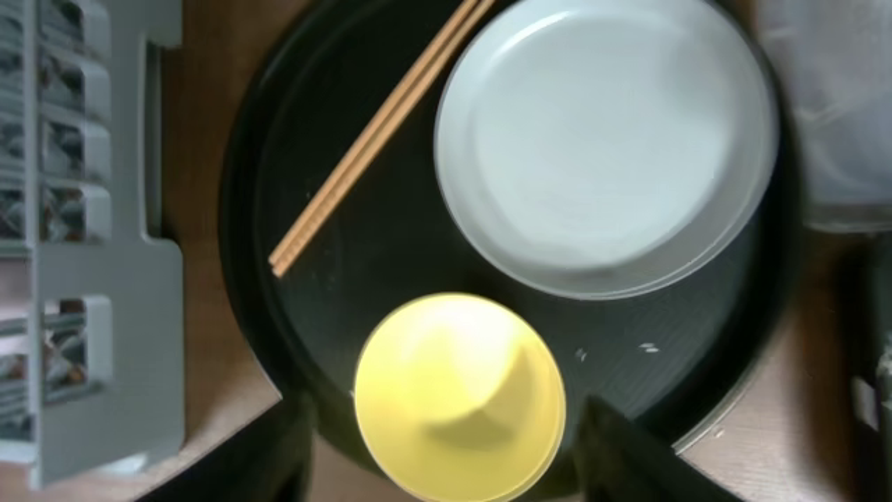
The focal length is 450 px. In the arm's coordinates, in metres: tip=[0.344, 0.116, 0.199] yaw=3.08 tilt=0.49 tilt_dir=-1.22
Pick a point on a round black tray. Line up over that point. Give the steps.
Round black tray: at (388, 255)
Spot straight below the gripper: (505, 316)
Offset right in the picture: about -0.083 m
Offset up in the picture: about 0.035 m
Picture right, in the arm's axes = (cos(yaw), sin(yaw)) = (cos(3.08), sin(3.08)) = (-0.998, 0.062)
Picture up, in the arm's axes = (-sin(yaw), cos(yaw)) = (-0.062, -0.998)
Move = offset right * picture right + offset up * picture up = -0.083 * (-0.998, 0.062) + 0.035 * (-0.062, -0.998) = (0.081, -0.040) m
New position = tip + move = (0.344, 0.116) + (0.081, -0.040) = (0.425, 0.076) m
Length of the move = sqrt(0.081^2 + (-0.040)^2) = 0.090 m
Lined up before the move (within 0.02 m)? 0.090 >= 0.02, so no
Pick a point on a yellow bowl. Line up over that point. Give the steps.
Yellow bowl: at (460, 385)
Spot straight below the gripper: (505, 316)
Offset right in the picture: about -0.030 m
Offset up in the picture: about -0.048 m
Picture right, in the arm's axes = (cos(yaw), sin(yaw)) = (cos(3.08), sin(3.08)) = (-0.998, 0.062)
Picture up, in the arm's axes = (-sin(yaw), cos(yaw)) = (-0.062, -0.998)
Move = offset right * picture right + offset up * picture up = -0.030 * (-0.998, 0.062) + (-0.048) * (-0.062, -0.998) = (0.033, 0.046) m
New position = tip + move = (0.344, 0.116) + (0.033, 0.046) = (0.377, 0.162) m
Length of the move = sqrt(0.033^2 + 0.046^2) = 0.057 m
Lined up before the move (within 0.02 m)? 0.057 >= 0.02, so no
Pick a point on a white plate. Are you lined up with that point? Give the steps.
White plate: at (605, 145)
Spot straight below the gripper: (505, 316)
Offset right in the picture: about 0.059 m
Offset up in the picture: about 0.104 m
Picture right, in the arm's axes = (cos(yaw), sin(yaw)) = (cos(3.08), sin(3.08)) = (-0.998, 0.062)
Picture up, in the arm's axes = (-sin(yaw), cos(yaw)) = (-0.062, -0.998)
Move = offset right * picture right + offset up * picture up = 0.059 * (-0.998, 0.062) + 0.104 * (-0.062, -0.998) = (-0.065, -0.100) m
New position = tip + move = (0.344, 0.116) + (-0.065, -0.100) = (0.279, 0.016) m
Length of the move = sqrt((-0.065)^2 + (-0.100)^2) = 0.119 m
Lined up (within 0.02 m)? 0.119 >= 0.02, so no
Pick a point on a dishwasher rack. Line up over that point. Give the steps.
Dishwasher rack: at (91, 396)
Spot straight below the gripper: (505, 316)
Offset right in the picture: about -0.257 m
Offset up in the picture: about -0.057 m
Picture right, in the arm's axes = (cos(yaw), sin(yaw)) = (cos(3.08), sin(3.08)) = (-0.998, 0.062)
Picture up, in the arm's axes = (-sin(yaw), cos(yaw)) = (-0.062, -0.998)
Move = offset right * picture right + offset up * picture up = -0.257 * (-0.998, 0.062) + (-0.057) * (-0.062, -0.998) = (0.260, 0.041) m
New position = tip + move = (0.344, 0.116) + (0.260, 0.041) = (0.604, 0.157) m
Length of the move = sqrt(0.260^2 + 0.041^2) = 0.263 m
Lined up before the move (within 0.02 m)? 0.263 >= 0.02, so no
